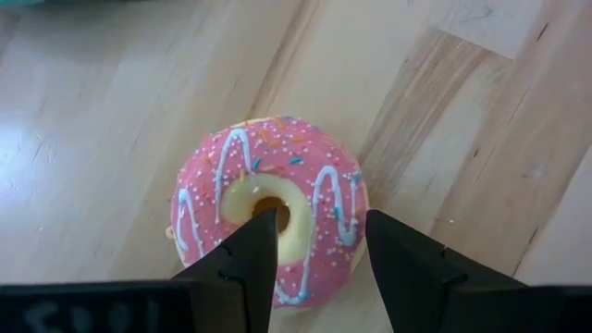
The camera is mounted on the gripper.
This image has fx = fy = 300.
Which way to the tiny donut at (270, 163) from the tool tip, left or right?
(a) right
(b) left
b
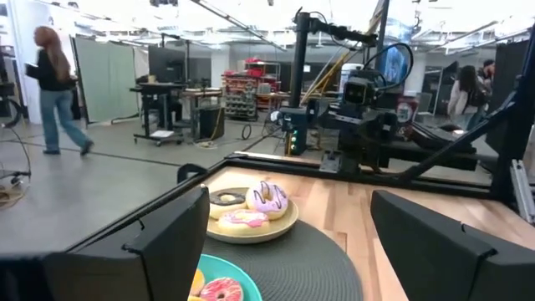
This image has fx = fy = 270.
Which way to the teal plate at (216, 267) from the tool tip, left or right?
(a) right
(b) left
b
